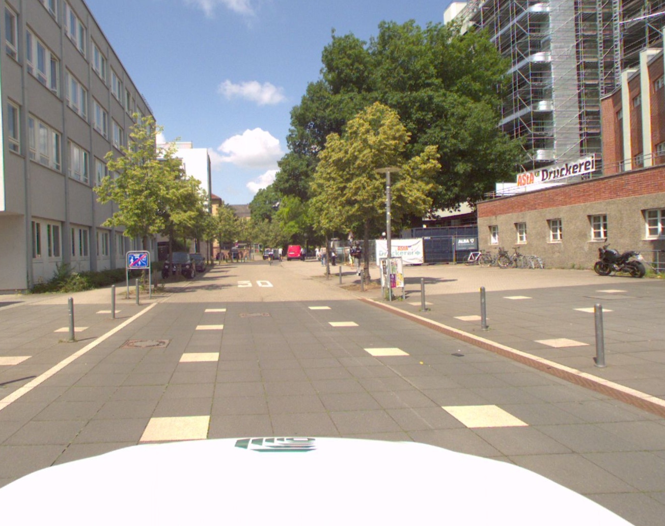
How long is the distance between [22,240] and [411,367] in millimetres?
17512

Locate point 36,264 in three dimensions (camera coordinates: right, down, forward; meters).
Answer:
(-12.67, 0.06, 19.47)

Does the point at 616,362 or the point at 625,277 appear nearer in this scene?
the point at 616,362

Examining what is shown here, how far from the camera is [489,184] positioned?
3845 centimetres

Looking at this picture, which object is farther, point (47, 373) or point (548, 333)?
point (548, 333)

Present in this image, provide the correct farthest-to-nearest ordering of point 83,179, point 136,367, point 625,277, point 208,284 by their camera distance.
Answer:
1. point 83,179
2. point 208,284
3. point 625,277
4. point 136,367

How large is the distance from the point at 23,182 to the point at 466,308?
16.8 metres

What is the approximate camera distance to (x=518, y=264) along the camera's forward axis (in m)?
28.4

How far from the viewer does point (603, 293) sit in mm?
14705

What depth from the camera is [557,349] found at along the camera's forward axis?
7.81m

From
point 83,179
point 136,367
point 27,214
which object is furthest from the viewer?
point 83,179

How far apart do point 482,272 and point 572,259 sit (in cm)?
413

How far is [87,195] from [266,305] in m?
17.7

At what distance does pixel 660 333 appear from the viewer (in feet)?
28.9

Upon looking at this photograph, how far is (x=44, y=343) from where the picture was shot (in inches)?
312

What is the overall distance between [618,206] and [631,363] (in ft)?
58.4

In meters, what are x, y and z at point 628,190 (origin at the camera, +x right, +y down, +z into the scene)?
(11.76, -2.94, 21.90)

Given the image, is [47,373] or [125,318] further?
[125,318]

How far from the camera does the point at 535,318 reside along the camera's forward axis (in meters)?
10.8

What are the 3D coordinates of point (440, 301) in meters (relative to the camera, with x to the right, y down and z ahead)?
(2.86, 1.05, 14.33)

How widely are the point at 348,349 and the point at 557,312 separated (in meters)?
5.95

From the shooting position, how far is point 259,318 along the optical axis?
37.0ft

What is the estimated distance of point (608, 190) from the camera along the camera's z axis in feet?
75.3
